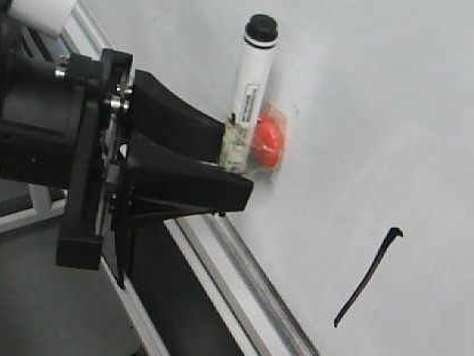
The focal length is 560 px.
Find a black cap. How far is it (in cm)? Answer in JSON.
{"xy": [261, 29], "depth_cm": 24.5}
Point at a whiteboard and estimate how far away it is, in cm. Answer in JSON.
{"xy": [460, 116], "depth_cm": 19.7}
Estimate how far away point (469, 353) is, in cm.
23.2
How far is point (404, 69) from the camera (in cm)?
21.2
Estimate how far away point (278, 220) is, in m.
0.332
